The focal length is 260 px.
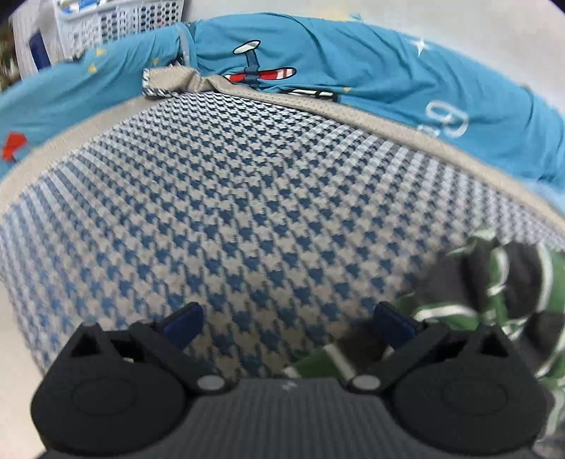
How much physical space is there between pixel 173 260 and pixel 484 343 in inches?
8.48

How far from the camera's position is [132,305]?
17.3 centimetres

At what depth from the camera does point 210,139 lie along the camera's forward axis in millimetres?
331

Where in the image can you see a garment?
(494,282)

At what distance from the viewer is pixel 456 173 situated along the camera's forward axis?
0.31 m

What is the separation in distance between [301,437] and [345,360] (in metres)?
0.13

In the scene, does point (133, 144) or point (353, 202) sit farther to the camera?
point (133, 144)

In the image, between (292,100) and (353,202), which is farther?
(292,100)

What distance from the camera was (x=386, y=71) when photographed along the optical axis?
0.33 meters

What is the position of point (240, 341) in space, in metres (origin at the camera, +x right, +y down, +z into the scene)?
(-0.033, 0.067, 0.168)

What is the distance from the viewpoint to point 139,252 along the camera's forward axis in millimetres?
206

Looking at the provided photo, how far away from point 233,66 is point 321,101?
22.4 centimetres

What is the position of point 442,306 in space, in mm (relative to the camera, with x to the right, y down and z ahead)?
(100, 41, 146)

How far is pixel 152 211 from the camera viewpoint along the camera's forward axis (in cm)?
24.0

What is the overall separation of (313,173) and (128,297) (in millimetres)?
227

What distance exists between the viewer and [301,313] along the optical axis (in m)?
0.19

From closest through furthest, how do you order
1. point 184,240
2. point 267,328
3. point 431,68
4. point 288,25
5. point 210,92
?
1. point 267,328
2. point 184,240
3. point 431,68
4. point 288,25
5. point 210,92

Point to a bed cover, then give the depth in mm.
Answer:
(247, 219), 240 mm

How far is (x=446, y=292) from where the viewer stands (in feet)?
0.50
